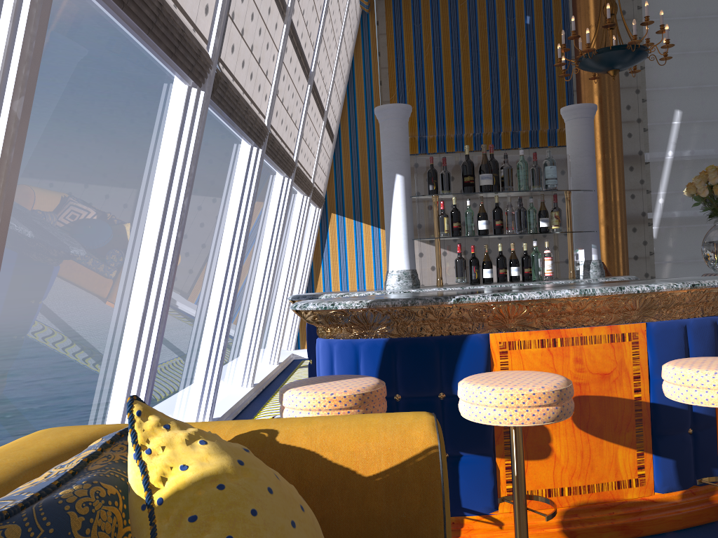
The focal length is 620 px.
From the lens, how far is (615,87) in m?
7.40

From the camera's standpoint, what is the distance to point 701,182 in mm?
2956

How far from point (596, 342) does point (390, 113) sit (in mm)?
1917

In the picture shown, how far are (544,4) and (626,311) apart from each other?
7713 millimetres

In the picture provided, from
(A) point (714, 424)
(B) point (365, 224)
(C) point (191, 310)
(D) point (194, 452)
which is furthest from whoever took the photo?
(C) point (191, 310)

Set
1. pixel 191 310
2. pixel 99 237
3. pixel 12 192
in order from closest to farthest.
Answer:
1. pixel 12 192
2. pixel 99 237
3. pixel 191 310

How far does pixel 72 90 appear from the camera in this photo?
2160cm

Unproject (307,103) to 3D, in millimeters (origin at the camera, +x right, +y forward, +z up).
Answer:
(-649, 6210, 1722)

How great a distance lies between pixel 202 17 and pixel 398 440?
247cm

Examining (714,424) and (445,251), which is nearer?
(714,424)

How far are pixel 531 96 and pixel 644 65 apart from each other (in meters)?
1.81

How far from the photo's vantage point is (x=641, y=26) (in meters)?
9.22

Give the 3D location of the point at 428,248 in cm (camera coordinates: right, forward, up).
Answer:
(35, 389, 17)

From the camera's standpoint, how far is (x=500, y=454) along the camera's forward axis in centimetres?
257

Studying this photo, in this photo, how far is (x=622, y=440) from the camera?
2641 millimetres

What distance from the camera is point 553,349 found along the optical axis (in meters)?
2.59

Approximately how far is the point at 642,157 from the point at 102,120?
749 inches

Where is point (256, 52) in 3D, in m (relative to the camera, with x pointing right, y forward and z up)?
(-0.76, 4.09, 1.47)

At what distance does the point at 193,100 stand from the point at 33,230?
19818 millimetres

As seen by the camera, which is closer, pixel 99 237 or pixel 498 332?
pixel 498 332

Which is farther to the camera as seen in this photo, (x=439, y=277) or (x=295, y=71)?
(x=295, y=71)

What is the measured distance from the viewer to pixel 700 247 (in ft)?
29.5

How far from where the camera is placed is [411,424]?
1.39m
